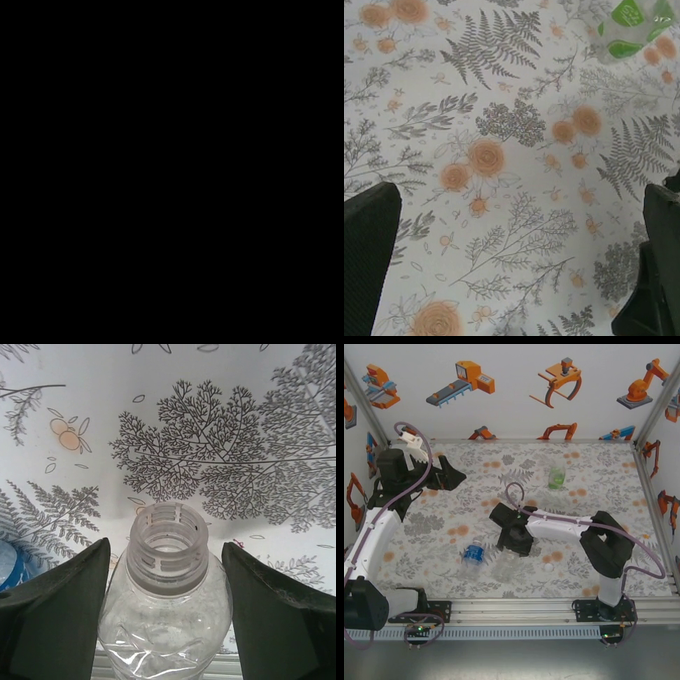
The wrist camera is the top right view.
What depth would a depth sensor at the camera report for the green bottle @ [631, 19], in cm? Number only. 47.3
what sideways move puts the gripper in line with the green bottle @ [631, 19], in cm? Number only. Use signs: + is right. 13.3
